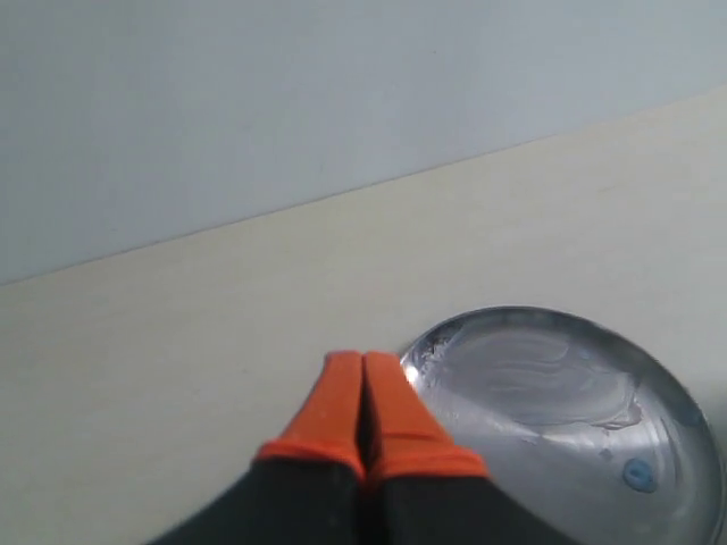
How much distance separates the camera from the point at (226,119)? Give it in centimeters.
60.1

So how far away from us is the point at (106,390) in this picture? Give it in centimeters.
51.2

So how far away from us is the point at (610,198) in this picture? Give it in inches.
27.1

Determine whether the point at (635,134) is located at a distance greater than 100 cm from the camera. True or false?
false

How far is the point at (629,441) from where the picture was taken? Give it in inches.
17.7

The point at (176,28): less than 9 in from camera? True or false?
false

